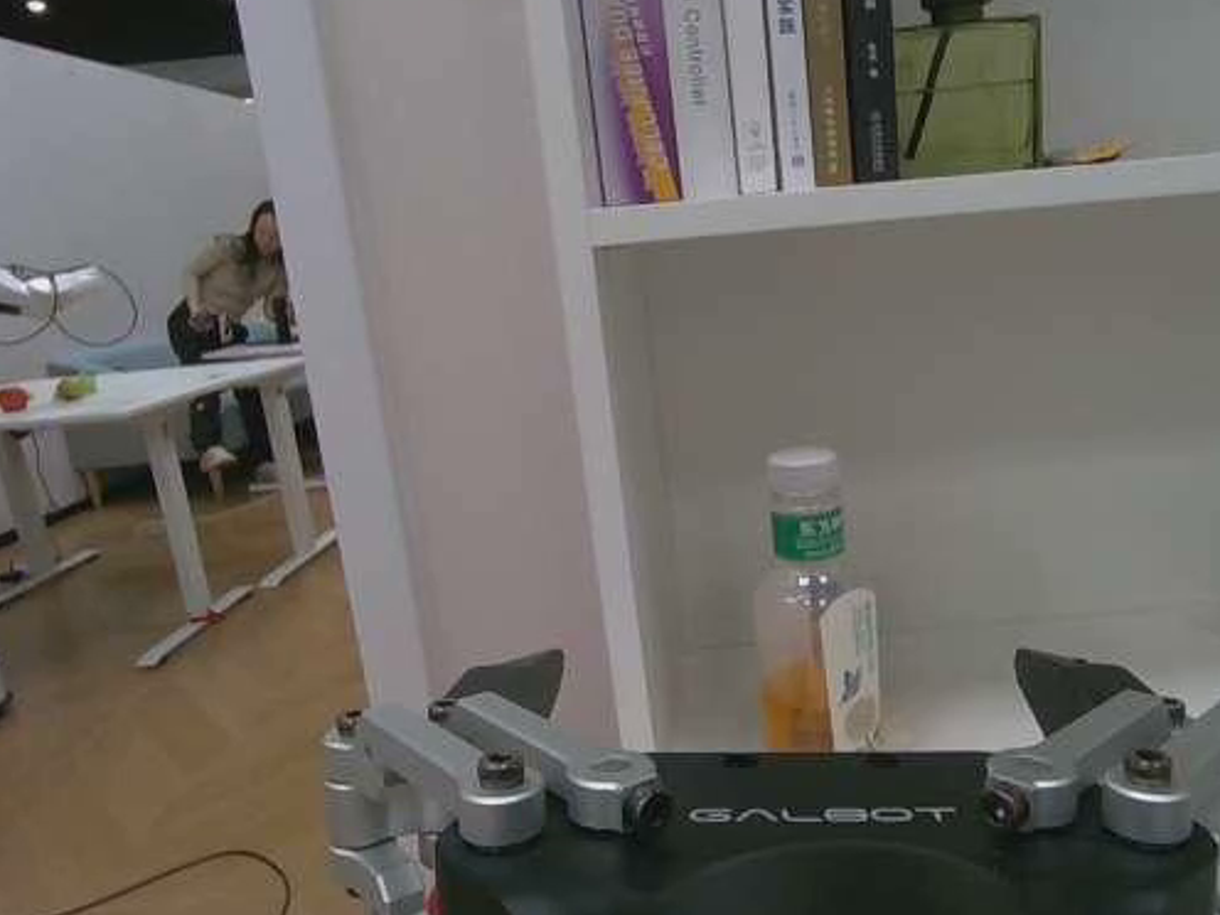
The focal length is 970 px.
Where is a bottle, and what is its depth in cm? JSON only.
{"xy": [812, 618], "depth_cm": 53.2}
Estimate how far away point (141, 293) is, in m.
4.843
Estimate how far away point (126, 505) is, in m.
4.513
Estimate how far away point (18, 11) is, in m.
5.334
